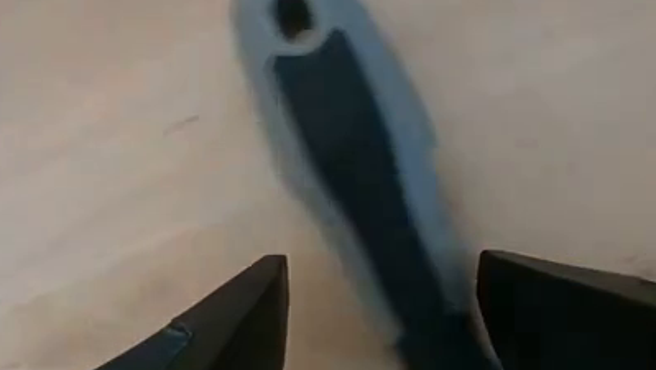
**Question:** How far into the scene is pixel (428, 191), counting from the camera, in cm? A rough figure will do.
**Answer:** 10 centimetres

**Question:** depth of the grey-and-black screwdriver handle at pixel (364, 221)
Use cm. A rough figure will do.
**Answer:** 9 centimetres

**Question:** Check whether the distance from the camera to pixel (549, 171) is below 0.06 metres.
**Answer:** no

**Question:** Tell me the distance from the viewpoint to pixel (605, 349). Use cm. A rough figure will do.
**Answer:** 7 centimetres

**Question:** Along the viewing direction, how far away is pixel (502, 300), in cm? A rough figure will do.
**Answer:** 9 centimetres

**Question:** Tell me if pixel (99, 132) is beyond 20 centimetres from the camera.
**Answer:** no

